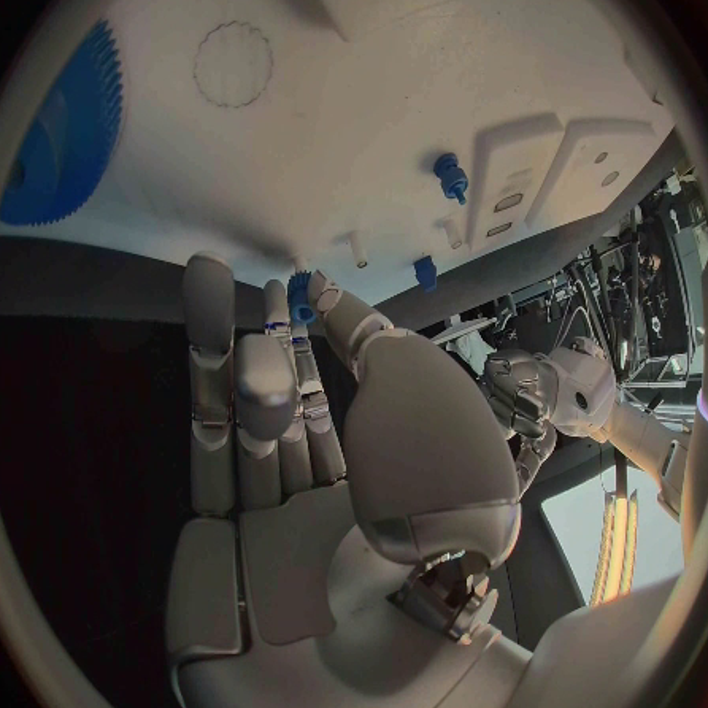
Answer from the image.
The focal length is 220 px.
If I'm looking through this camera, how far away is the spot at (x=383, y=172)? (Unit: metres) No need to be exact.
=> 0.09 metres
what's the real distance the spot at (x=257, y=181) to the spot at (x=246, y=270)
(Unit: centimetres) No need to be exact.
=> 6 centimetres
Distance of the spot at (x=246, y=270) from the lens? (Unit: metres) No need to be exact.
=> 0.13 metres
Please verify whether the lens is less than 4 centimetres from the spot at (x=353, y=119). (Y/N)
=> N
